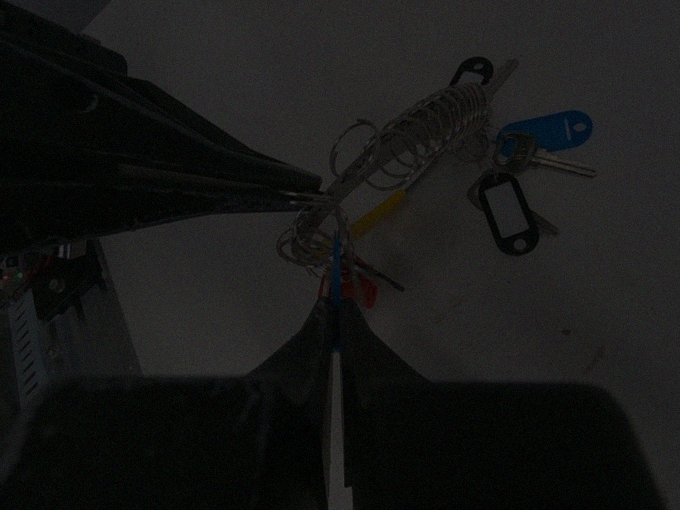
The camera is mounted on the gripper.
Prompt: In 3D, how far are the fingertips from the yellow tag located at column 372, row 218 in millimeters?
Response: approx 97 mm

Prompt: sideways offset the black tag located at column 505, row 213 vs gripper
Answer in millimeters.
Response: That's 90 mm right.

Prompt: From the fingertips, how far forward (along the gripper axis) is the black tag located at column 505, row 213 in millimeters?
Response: 79 mm.

